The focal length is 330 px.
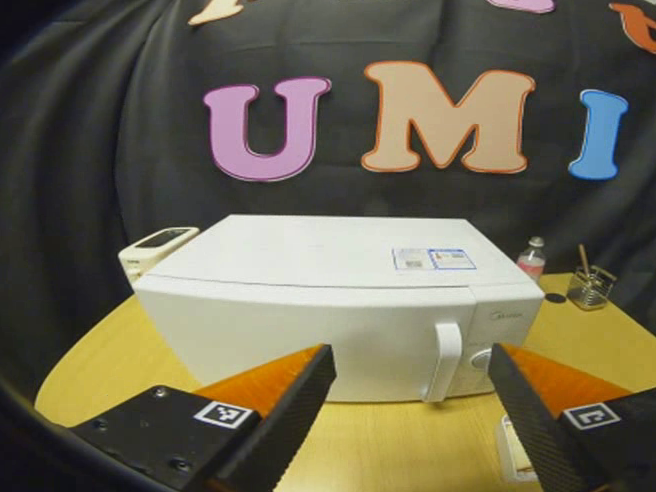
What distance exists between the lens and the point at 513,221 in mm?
611

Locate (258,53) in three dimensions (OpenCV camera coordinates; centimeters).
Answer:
(-18.3, -45.8, 56.7)

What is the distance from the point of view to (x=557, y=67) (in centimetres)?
44.7

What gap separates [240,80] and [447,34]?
1.472ft

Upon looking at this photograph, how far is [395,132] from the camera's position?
575 millimetres

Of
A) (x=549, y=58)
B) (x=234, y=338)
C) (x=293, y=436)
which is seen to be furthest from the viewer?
(x=549, y=58)

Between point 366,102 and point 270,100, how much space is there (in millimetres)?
206

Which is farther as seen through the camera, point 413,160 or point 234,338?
point 413,160

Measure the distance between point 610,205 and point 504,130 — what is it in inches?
12.86

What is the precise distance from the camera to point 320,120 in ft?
1.959

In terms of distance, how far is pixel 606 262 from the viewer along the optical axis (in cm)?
57.8

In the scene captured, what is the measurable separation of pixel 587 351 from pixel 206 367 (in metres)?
0.613

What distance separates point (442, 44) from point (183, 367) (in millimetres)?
822

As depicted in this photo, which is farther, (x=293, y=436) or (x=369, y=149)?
(x=369, y=149)

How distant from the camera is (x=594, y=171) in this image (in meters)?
0.499

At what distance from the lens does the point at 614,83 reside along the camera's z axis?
0.393m

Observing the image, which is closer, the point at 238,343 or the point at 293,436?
the point at 293,436

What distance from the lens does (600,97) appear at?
1.393ft

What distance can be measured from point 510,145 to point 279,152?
484 millimetres

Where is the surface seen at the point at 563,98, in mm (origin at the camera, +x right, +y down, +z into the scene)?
(478, -364, 472)

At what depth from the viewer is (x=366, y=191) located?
0.643 metres

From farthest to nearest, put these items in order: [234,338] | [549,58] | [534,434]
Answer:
[549,58], [234,338], [534,434]

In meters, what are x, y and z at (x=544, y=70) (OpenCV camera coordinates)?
(0.425, -0.426, 0.457)
